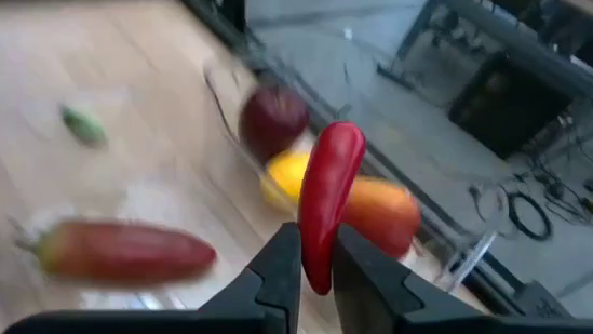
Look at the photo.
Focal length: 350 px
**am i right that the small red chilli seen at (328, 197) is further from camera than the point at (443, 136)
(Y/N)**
N

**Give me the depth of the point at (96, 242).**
approximately 9.5 in

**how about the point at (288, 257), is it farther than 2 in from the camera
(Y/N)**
Y

